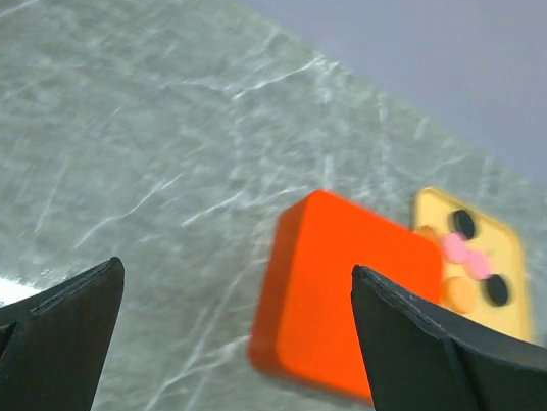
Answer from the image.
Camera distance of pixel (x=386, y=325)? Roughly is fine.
11 cm.
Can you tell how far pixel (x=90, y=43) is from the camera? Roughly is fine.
42 cm.
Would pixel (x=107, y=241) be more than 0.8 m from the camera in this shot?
No.
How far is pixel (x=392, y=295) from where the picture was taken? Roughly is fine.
11 cm.
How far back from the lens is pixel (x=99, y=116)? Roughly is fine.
40 cm.
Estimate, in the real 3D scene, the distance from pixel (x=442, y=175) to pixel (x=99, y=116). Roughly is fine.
50 cm.
